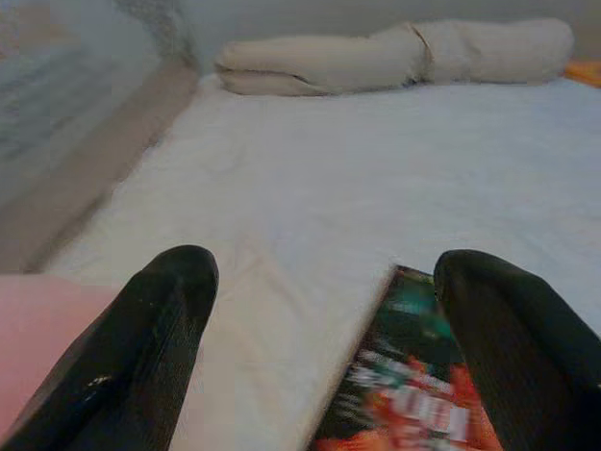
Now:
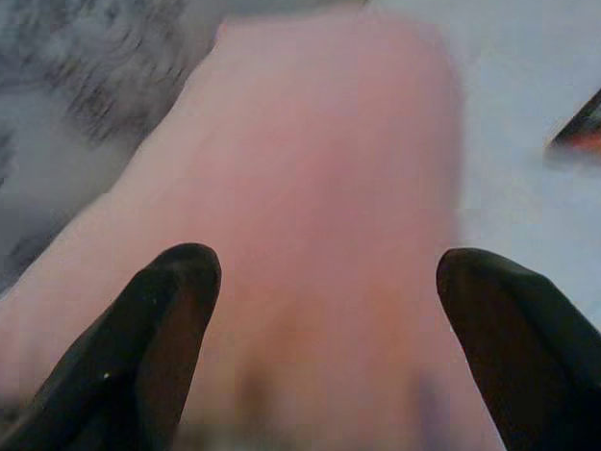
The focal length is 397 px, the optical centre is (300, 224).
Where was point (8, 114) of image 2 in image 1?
out of view
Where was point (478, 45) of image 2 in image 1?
[246, 238]
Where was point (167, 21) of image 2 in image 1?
out of view
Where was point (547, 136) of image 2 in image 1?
[304, 418]
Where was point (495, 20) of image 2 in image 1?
[269, 201]
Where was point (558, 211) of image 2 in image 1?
out of view
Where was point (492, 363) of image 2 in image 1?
on the gripper
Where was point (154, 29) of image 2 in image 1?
out of view
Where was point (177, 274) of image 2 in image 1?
on the gripper
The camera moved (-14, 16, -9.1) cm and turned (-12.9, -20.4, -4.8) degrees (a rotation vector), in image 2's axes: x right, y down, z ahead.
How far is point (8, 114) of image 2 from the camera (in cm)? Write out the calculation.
Match in image 1: out of view, so can't triangulate
Depth ≈ 24.7 cm
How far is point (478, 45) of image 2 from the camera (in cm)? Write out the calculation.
Match in image 1: (246, 238)
Lens distortion: small
Without the rotation = (246, 238) rotated by (12.9, 20.4, 4.8) degrees = (393, 148)
Shift in y = 148 − 45 = 103 px
Pixels from centre = 148 − 224 = -76 px
Depth = (focal length × move down − pixels from centre × move ahead) / shift = (397 × 16 − (-76) × (-9.1)) / 103 = (6352 − 691.6) / 103 = 5660.4 / 103 = 55.0 cm
